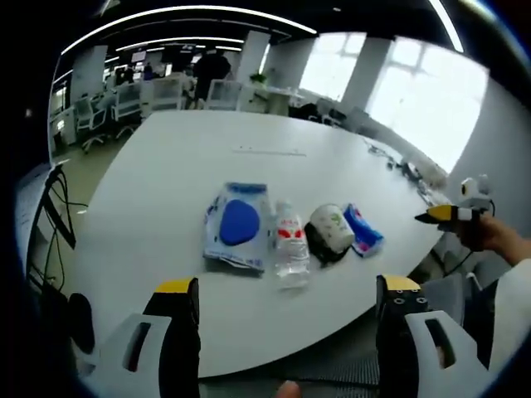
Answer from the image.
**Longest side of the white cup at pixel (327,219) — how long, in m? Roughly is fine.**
0.10 meters.

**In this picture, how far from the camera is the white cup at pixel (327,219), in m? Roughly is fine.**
0.32 meters.

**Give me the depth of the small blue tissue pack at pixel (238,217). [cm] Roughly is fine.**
34 centimeters.

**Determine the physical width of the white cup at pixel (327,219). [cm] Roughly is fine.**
5 centimeters.

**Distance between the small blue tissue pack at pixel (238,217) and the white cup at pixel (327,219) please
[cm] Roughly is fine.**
17 centimeters.

